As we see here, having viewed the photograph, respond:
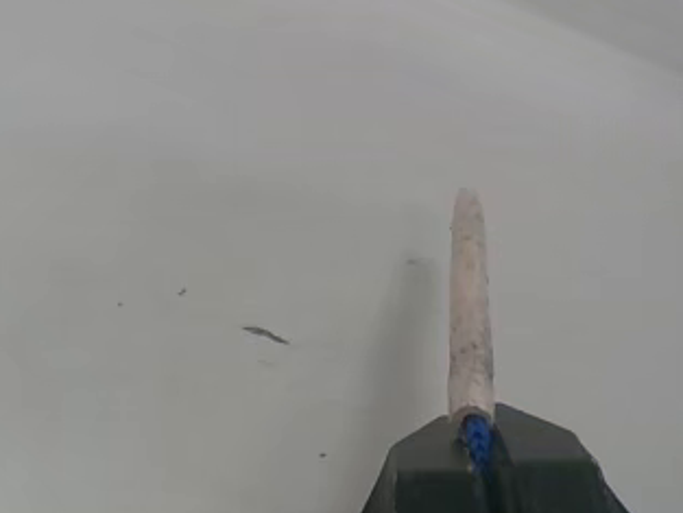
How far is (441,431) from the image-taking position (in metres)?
0.091

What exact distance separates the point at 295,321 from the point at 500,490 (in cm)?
5.9

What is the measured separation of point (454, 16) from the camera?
0.212m

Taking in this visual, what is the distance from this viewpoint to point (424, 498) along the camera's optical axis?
70 mm

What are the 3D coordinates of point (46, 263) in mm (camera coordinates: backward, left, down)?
(-123, 41, 1)

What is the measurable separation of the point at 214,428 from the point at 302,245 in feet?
0.129

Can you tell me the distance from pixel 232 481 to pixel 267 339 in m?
0.025

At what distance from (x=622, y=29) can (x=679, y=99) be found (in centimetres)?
3.1

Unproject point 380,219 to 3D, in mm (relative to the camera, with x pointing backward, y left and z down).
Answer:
(-148, -7, -6)

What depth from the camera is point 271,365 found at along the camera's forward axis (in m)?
0.119

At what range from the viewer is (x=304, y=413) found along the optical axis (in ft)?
0.374

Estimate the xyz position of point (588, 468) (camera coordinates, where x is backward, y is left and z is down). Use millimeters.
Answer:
(-72, -21, 18)

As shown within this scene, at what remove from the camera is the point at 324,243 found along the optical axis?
0.140 m

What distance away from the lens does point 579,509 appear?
6.7cm

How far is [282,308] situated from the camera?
0.127 m

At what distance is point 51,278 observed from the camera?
0.397 ft

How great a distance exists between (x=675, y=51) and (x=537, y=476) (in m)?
0.195

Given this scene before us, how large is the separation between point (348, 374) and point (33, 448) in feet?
0.140
